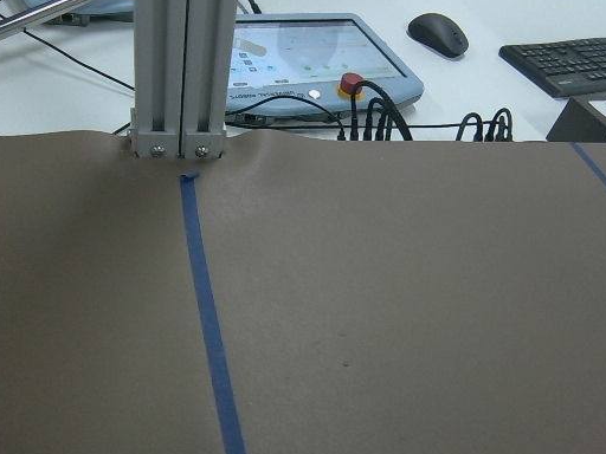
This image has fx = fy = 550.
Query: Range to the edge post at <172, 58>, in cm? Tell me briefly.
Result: Its depth is about 35.9cm.
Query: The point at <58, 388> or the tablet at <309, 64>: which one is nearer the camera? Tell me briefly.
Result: The point at <58, 388>.
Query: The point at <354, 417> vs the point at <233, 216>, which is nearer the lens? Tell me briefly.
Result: The point at <354, 417> is nearer the lens.
